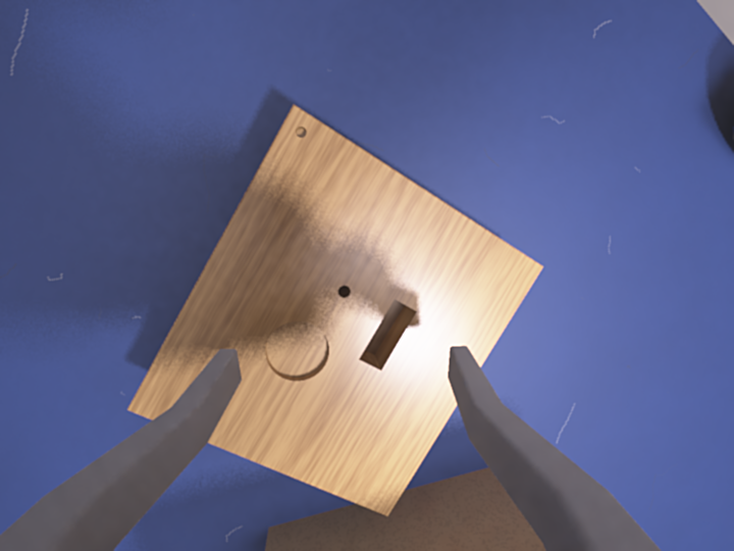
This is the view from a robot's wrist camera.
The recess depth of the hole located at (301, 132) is 0.4 centimetres.
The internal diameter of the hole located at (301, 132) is 0.4 centimetres.
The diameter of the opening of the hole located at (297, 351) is 2.6 centimetres.
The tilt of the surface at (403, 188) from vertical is 90 deg.
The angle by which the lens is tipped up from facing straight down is 12 deg.
